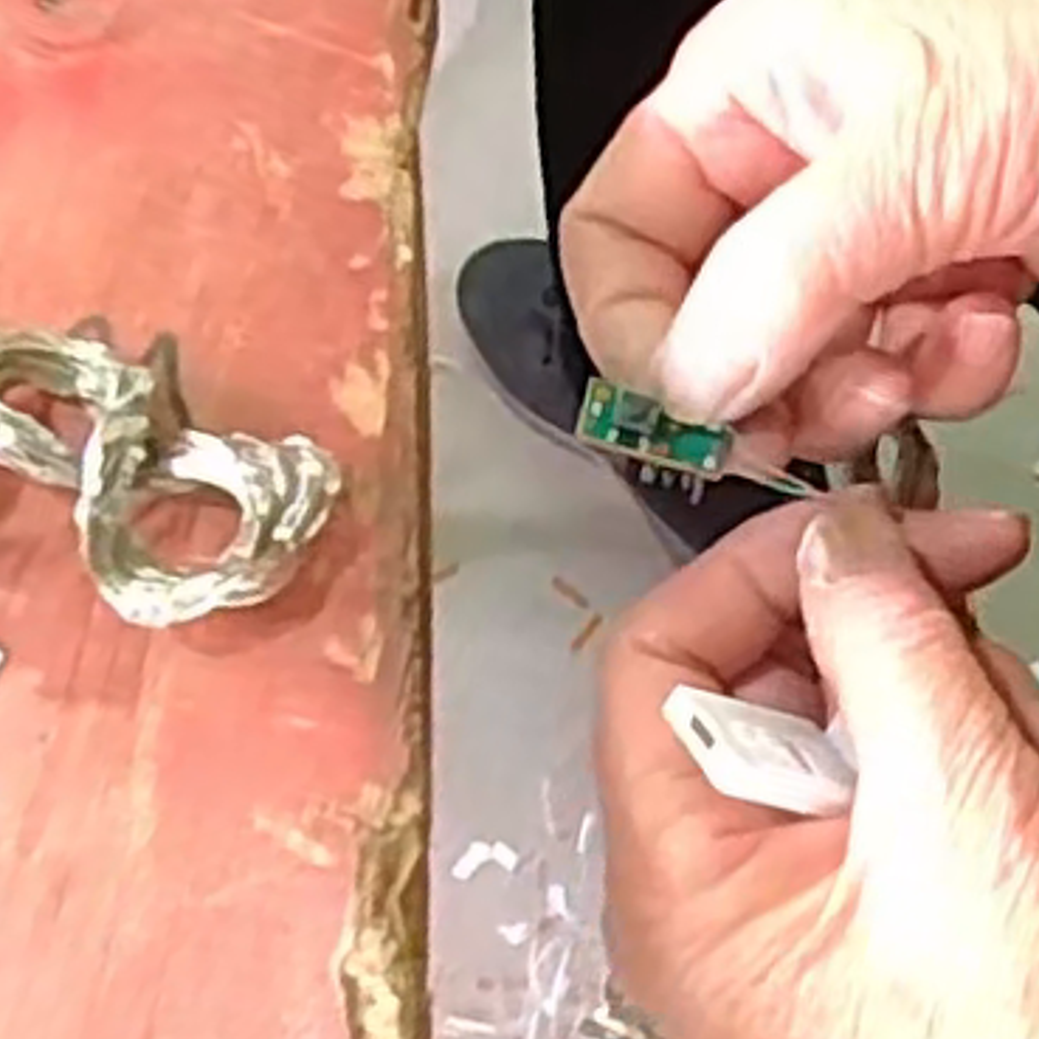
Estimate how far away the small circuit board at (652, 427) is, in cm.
24.4
